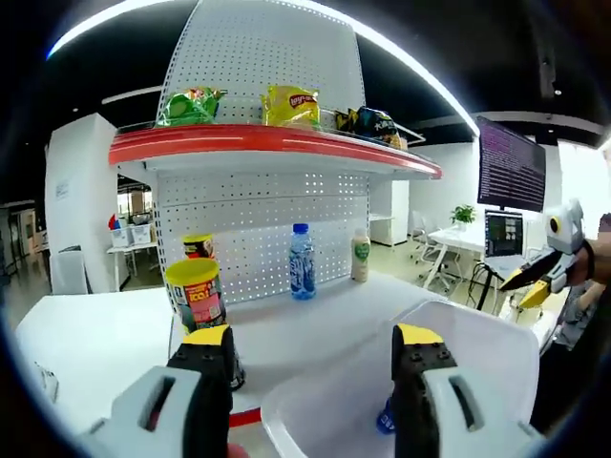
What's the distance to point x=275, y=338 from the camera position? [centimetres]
about 37.3 centimetres

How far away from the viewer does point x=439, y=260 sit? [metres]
about 2.012 metres

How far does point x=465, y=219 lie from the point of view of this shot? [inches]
about 84.6 inches

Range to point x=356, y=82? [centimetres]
about 62.5 centimetres

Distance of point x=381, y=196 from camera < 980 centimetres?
yes

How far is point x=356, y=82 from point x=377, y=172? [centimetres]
about 39.2 centimetres

